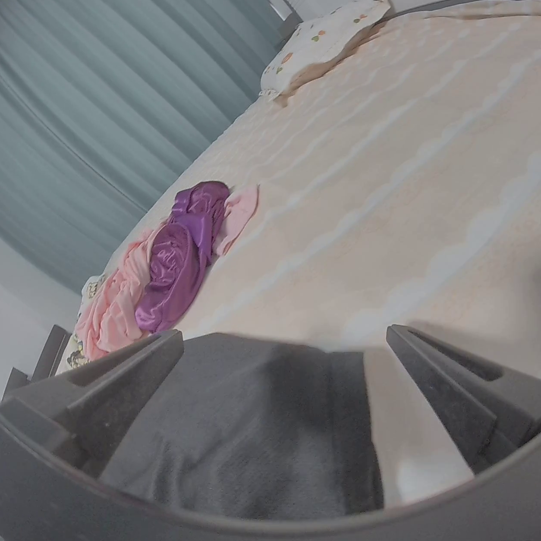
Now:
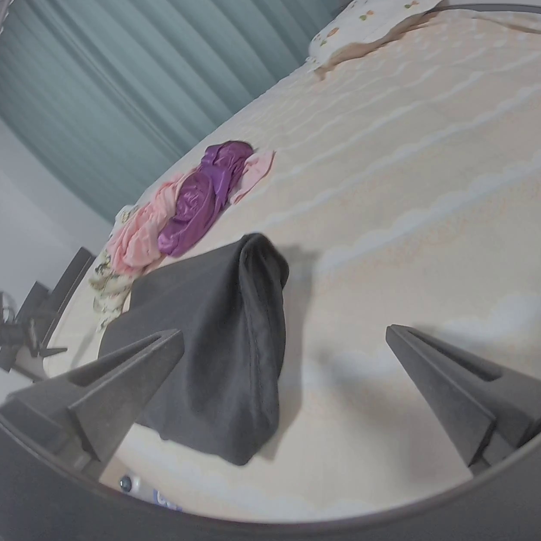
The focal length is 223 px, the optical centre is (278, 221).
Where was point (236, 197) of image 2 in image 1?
[224, 246]
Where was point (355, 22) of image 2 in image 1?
[308, 44]
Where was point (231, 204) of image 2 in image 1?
[220, 255]
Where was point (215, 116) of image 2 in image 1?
[176, 166]
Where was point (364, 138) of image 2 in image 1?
[368, 147]
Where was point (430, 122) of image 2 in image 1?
[439, 116]
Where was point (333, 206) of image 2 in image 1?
[369, 232]
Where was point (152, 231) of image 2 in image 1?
[126, 305]
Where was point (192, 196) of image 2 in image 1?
[168, 254]
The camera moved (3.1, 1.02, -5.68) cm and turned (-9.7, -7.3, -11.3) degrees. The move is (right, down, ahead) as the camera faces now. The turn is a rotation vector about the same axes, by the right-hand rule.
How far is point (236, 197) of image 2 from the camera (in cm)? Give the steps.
In image 1: (224, 246)
Lens distortion: small
Corrected for the turn = (224, 246) rotated by (9.7, 7.3, 11.3) degrees = (253, 200)
Shift in x = 253 - 236 = 17 px
Pixels from centre = 253 - 278 = -25 px
Depth = (focal length * move right - pixels from centre * move ahead) / shift = (223 * 3.1 - (-25) * (-5.68)) / 17 = (691.3 - 142) / 17 = 549.3 / 17 = 32.3 cm
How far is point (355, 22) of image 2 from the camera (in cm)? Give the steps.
In image 1: (308, 44)
Lens distortion: too large to triangulate
Depth by eye: about 46.3 cm
